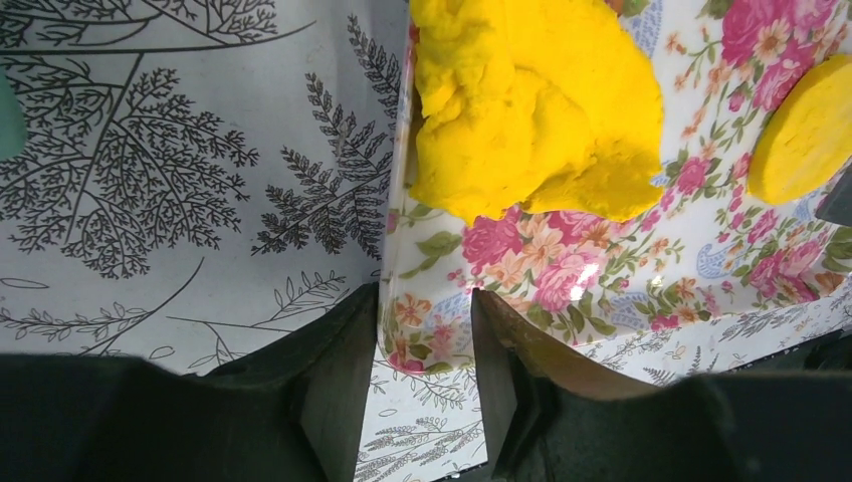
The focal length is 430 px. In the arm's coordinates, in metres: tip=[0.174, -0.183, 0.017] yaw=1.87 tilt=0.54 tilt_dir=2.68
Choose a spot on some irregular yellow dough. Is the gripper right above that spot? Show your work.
Irregular yellow dough: pixel (540, 135)
Going straight down, the gripper lands at: (414, 289)
Offset right in the picture: about 0.030 m
Offset up in the picture: about 0.057 m
Picture right, in the arm's axes = (cos(yaw), sin(yaw)) = (cos(1.87), sin(1.87)) = (-0.295, 0.956)
Picture up, in the arm's axes = (-sin(yaw), cos(yaw)) = (-0.956, -0.295)
Move = offset right * picture right + offset up * picture up = 0.030 * (-0.295, 0.956) + 0.057 * (-0.956, -0.295) = (-0.063, 0.012) m
New position = tip + move = (0.174, -0.183) + (-0.063, 0.012) = (0.111, -0.171) m
Length of the move = sqrt((-0.063)^2 + 0.012^2) = 0.064 m
Lined up (within 0.02 m)? 0.064 >= 0.02, so no
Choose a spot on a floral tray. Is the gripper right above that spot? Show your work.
Floral tray: pixel (719, 255)
Going straight down, the gripper lands at: (414, 289)
Offset right in the picture: about 0.166 m
Offset up in the picture: about -0.020 m (measured parallel to the ground, though from here the point appears above the landing spot)
Picture right, in the arm's axes = (cos(yaw), sin(yaw)) = (cos(1.87), sin(1.87)) = (-0.295, 0.956)
Picture up, in the arm's axes = (-sin(yaw), cos(yaw)) = (-0.956, -0.295)
Move = offset right * picture right + offset up * picture up = 0.166 * (-0.295, 0.956) + (-0.020) * (-0.956, -0.295) = (-0.030, 0.165) m
New position = tip + move = (0.174, -0.183) + (-0.030, 0.165) = (0.144, -0.018) m
Length of the move = sqrt((-0.030)^2 + 0.165^2) = 0.168 m
Lined up (within 0.02 m)? 0.168 >= 0.02, so no
